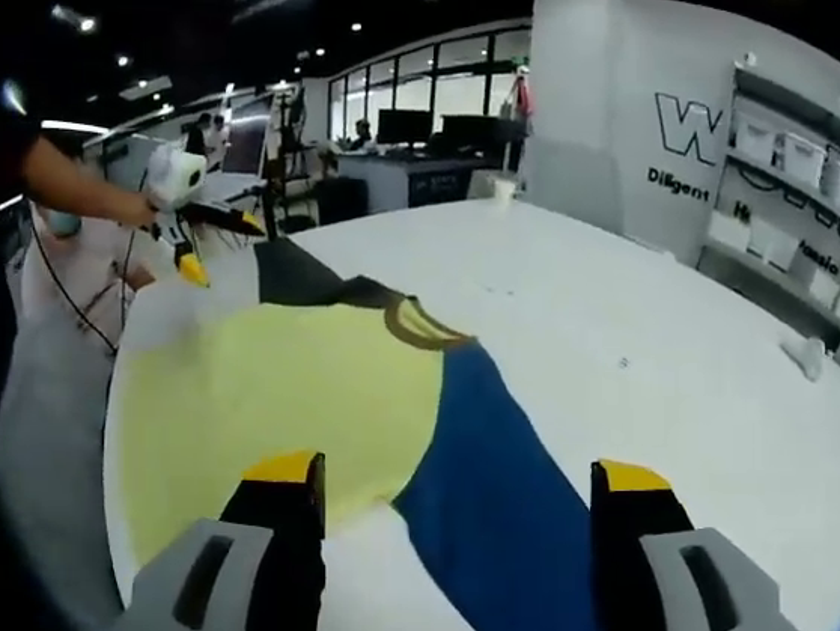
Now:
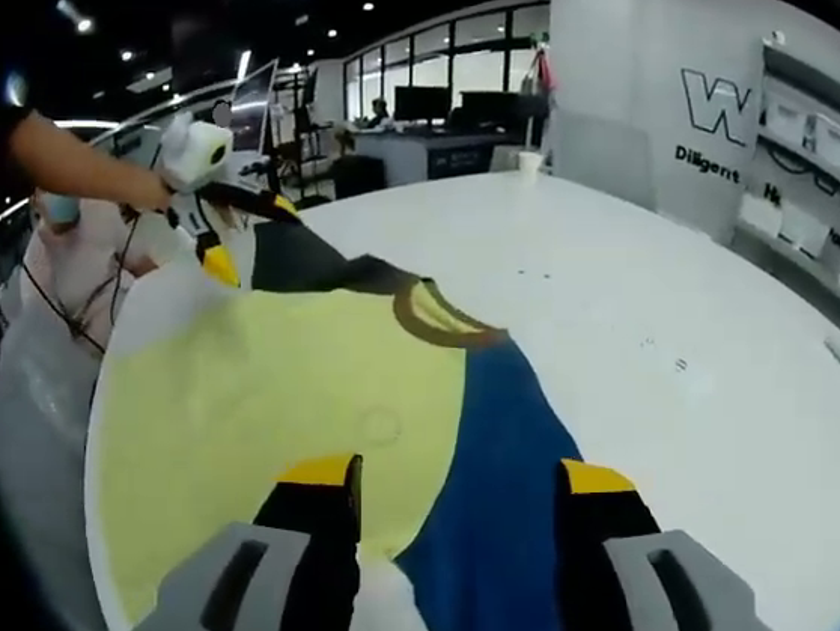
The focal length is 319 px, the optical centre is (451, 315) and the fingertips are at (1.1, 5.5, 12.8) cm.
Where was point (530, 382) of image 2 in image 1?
[496, 379]
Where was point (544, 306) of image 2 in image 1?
[513, 320]
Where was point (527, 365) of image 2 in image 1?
[493, 365]
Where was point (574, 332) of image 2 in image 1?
[534, 340]
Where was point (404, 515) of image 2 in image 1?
[396, 470]
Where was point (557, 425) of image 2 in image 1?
[520, 414]
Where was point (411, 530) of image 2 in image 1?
[402, 480]
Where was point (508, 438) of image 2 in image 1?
[477, 420]
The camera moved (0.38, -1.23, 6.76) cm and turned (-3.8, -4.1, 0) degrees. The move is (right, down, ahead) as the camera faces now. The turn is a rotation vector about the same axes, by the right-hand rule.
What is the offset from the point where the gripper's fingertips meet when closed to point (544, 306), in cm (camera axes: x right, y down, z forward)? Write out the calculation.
Same point in image 1: (513, 320)
Lens distortion: too large to triangulate
Depth ≈ 34.1 cm
Right of the camera ≈ 10.3 cm
Down from the camera ≈ -1.0 cm
Offset = (right, down, depth) − fingertips = (10.3, -1.0, 34.1) − (1.1, 5.5, 12.8) = (9.2, -6.5, 21.3) cm
Would closing now pinch that exact spot? no
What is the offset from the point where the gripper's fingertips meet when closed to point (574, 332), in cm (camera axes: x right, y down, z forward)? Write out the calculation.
Same point in image 1: (534, 340)
Lens distortion: too large to triangulate
Depth ≈ 30.8 cm
Right of the camera ≈ 12.6 cm
Down from the camera ≈ 1.7 cm
Offset = (right, down, depth) − fingertips = (12.6, 1.7, 30.8) − (1.1, 5.5, 12.8) = (11.5, -3.8, 18.0) cm
Would closing now pinch that exact spot? no
